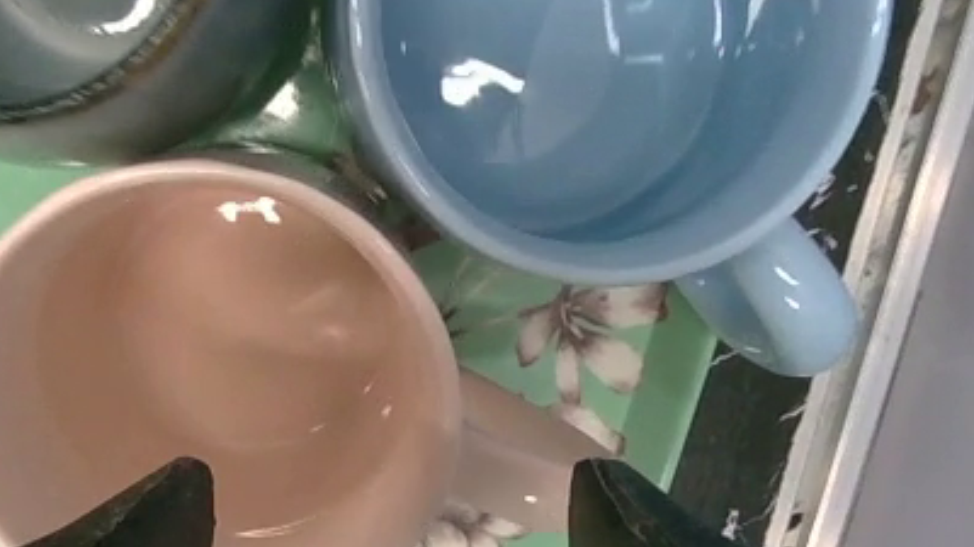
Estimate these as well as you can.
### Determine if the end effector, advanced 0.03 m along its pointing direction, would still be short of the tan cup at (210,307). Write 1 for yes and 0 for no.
1

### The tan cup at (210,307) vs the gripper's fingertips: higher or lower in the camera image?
higher

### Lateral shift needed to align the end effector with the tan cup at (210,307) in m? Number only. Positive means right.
-0.040

